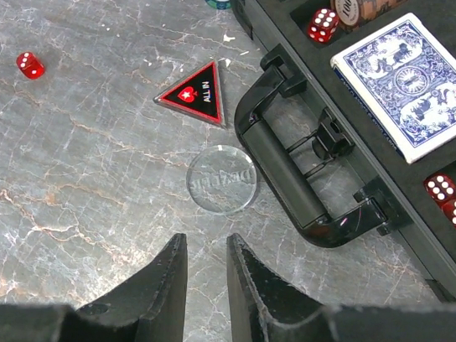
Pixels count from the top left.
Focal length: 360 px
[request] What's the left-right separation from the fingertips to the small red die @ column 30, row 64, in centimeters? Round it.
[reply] 16 cm left.
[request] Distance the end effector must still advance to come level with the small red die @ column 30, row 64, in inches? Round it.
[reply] 9 in.
